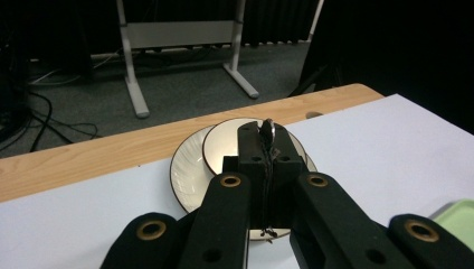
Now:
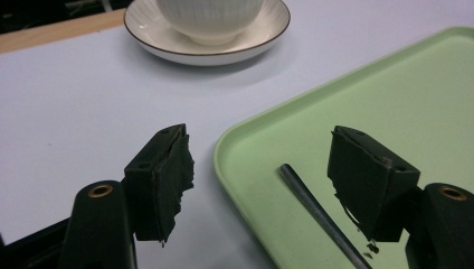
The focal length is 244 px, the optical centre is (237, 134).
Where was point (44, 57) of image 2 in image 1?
[87, 197]
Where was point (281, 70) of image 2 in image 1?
hidden
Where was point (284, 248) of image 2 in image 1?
out of view
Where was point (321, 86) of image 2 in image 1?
out of view
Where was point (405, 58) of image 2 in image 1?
hidden
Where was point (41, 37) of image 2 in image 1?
[82, 156]
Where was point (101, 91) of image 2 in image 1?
hidden
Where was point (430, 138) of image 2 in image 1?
out of view
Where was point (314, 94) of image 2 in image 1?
out of view
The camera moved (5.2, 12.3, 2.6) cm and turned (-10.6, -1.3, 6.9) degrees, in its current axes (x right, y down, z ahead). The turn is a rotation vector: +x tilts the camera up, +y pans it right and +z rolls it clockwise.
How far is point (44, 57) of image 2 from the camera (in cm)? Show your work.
In image 1: (87, 197)
Lens distortion: small
With the camera's turn undone = (87, 197) rotated by (10.6, 1.3, -6.9) degrees = (105, 166)
Shift in y = 166 − 57 = 109 px
Pixels from centre = 166 − 134 = 32 px
Depth = (focal length × move down − pixels from centre × move ahead) / shift = (244 × 12.3 − 32 × 2.6) / 109 = (3001.2 − 83.2) / 109 = 2918 / 109 = 26.8 cm
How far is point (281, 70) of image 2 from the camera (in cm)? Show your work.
In image 1: hidden, so can't triangulate
Depth by eye ≈ 25.8 cm
